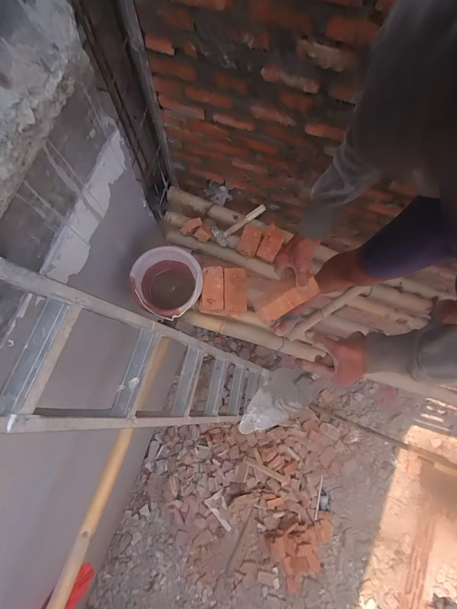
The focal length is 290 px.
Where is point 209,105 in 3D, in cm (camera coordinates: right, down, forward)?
(-5.6, -60.0, 86.1)

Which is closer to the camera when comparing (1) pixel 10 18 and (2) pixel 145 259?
(1) pixel 10 18

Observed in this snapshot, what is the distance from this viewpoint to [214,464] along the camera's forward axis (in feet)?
8.556

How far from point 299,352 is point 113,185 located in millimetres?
878

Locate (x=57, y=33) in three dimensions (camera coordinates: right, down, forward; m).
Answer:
(-0.306, -0.484, 0.511)

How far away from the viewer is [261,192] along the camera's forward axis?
3.860 feet

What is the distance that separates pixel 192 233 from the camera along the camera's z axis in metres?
1.163

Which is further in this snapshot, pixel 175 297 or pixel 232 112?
pixel 175 297

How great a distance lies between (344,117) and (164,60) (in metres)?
0.526

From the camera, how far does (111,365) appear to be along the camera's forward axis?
1.315 metres

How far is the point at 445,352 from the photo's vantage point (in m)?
0.393

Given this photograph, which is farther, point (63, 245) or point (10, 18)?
point (63, 245)

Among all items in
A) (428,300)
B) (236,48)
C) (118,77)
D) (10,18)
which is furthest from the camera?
(428,300)

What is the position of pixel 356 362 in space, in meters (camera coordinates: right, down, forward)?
(0.208, 0.094, 0.463)

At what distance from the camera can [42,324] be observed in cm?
60.6

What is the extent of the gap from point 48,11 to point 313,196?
56.3cm

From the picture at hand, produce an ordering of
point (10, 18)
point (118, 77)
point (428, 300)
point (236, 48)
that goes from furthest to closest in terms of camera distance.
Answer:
point (428, 300) → point (118, 77) → point (236, 48) → point (10, 18)

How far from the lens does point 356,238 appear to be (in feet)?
4.010

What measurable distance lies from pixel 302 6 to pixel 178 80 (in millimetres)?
390

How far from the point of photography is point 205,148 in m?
1.065

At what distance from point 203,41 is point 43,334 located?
0.804m

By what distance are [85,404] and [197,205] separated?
988 mm

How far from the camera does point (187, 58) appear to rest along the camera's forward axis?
30.90 inches
